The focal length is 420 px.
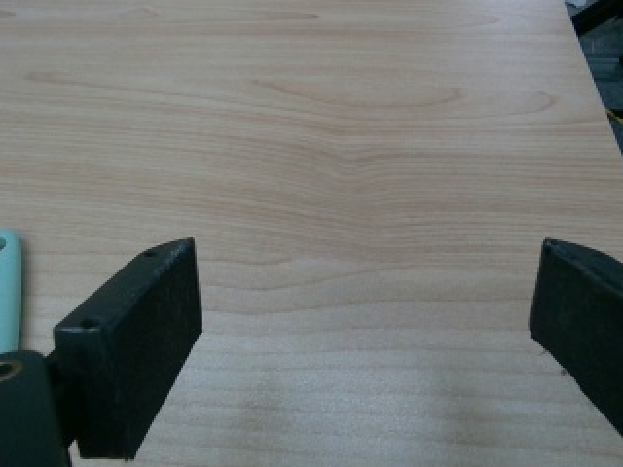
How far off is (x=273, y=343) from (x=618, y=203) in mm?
140

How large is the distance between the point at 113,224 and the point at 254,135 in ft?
0.223

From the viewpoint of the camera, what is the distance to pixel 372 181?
0.169 m

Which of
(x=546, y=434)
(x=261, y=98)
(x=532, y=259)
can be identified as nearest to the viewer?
(x=546, y=434)

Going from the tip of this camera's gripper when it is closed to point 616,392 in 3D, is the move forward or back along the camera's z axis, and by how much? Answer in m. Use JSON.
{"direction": "back", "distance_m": 0.039}

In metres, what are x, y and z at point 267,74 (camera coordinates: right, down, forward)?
(-0.021, -0.078, 0.209)

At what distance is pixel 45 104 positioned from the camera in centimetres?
20.6

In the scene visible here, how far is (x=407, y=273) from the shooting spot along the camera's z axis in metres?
0.147

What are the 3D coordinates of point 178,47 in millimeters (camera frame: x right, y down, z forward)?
(-70, -98, 225)

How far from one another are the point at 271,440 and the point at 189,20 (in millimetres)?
221

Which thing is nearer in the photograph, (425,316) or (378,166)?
(425,316)

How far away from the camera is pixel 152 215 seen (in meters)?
0.167

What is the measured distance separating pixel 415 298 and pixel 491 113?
9.9 cm

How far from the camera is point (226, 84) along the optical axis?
20.6 centimetres

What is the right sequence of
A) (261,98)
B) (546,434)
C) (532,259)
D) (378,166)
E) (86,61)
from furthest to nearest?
(86,61)
(261,98)
(378,166)
(532,259)
(546,434)

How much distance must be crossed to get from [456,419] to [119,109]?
0.190m

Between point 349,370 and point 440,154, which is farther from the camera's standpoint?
point 440,154

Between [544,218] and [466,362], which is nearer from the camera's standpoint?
[466,362]

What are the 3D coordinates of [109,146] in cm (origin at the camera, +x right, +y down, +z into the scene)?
(-8.8, -3.8, 18.8)

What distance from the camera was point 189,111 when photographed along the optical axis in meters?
0.198

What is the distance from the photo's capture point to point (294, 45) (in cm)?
22.0

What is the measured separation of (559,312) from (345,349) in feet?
0.219

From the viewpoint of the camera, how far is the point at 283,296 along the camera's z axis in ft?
0.477

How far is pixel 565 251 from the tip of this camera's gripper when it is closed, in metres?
0.047

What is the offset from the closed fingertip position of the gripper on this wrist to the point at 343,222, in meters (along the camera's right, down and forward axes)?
(-0.002, -0.010, 0.048)

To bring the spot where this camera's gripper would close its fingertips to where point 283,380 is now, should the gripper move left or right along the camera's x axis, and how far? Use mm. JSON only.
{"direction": "left", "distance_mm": 22}

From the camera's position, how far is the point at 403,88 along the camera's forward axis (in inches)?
7.79
